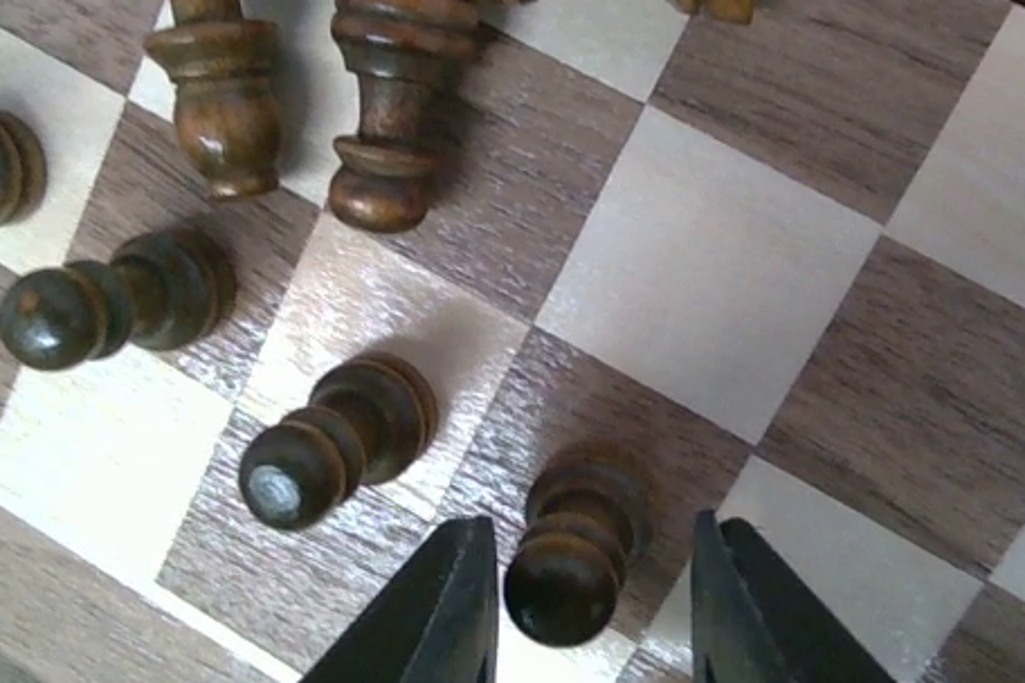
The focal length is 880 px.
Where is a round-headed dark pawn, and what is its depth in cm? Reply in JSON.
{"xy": [590, 506], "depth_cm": 9.9}
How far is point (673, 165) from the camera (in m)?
0.102
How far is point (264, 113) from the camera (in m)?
0.101
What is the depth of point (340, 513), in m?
0.116
